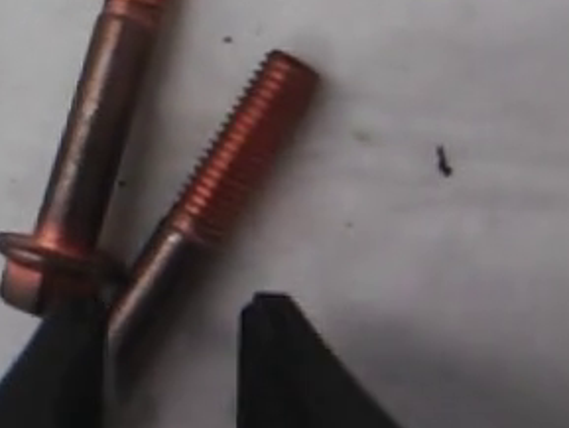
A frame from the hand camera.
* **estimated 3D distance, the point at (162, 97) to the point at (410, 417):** 6 centimeters
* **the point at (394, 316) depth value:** 14 centimeters
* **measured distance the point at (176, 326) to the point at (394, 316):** 3 centimeters
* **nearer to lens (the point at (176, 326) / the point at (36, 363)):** The point at (36, 363)
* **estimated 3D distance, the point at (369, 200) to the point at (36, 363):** 6 centimeters
